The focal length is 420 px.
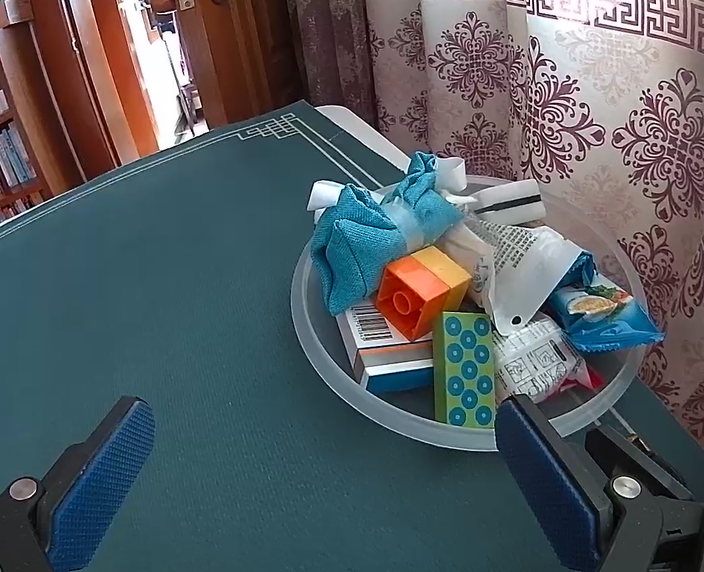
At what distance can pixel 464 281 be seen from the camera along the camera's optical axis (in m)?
0.218

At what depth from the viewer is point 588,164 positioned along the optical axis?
31.9 centimetres

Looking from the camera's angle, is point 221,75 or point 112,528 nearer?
point 112,528

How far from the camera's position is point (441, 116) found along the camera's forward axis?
1.939 feet

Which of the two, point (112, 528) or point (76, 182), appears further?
point (76, 182)

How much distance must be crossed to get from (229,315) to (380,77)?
633mm

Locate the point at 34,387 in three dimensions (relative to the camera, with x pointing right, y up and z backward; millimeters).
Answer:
(-244, -81, -248)

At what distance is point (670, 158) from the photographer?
0.944 feet

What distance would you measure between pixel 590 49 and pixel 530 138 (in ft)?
0.362

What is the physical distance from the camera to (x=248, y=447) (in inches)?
8.45

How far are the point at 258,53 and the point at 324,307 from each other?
687 mm

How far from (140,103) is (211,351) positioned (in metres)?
2.373

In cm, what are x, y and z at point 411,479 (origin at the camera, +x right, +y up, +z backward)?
(3.1, -9.8, -19.5)

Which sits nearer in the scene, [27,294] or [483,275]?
[483,275]

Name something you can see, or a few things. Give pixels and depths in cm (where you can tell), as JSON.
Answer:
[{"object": "blue snack packet", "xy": [602, 317], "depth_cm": 19.6}, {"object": "orange-yellow brick", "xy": [423, 289], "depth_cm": 20.7}, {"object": "clear plastic bowl", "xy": [330, 374]}, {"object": "green dotted block", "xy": [464, 367], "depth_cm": 20.0}]

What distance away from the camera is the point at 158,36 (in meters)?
2.293

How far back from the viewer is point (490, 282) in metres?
0.215

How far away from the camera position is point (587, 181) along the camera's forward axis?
331mm
